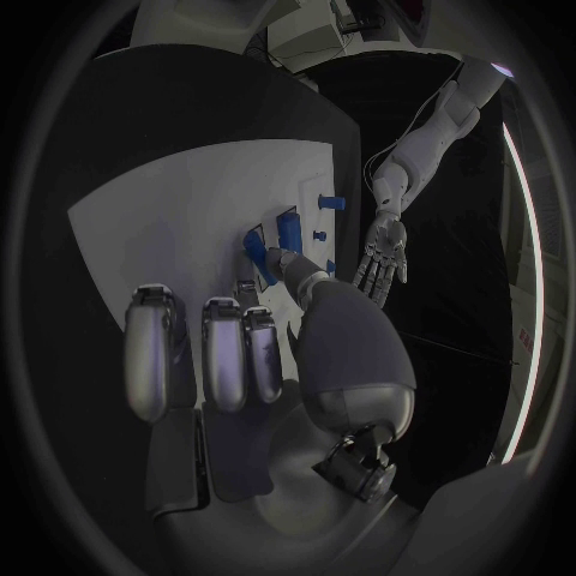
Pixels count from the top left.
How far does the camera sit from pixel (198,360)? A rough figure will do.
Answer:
About 13 cm.
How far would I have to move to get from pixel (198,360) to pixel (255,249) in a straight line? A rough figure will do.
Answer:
About 9 cm.
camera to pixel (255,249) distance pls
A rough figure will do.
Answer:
About 14 cm.
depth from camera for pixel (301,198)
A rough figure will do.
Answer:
About 21 cm.
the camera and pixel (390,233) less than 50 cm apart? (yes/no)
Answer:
Yes.
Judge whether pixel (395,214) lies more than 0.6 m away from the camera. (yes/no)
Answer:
No.
